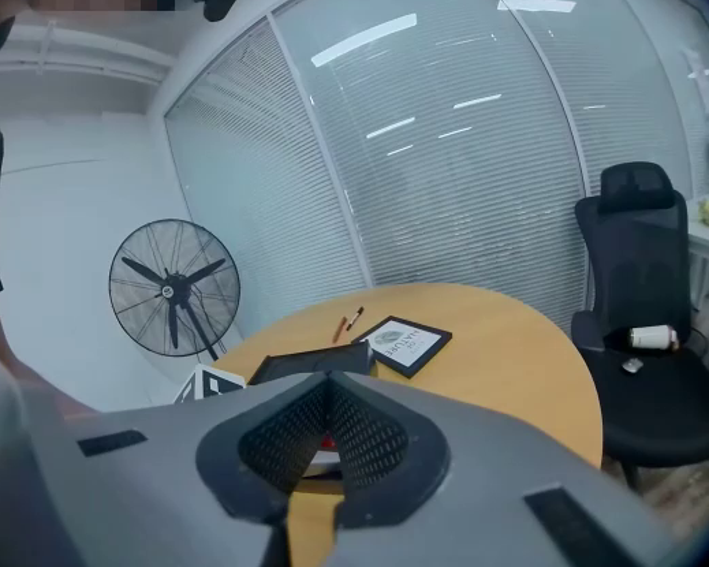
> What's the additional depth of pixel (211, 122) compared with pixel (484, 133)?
~21.1 cm
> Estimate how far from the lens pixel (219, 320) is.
~103.8 cm
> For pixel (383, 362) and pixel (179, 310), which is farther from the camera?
Pixel (179, 310)
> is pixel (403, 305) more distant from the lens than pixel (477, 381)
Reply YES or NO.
YES
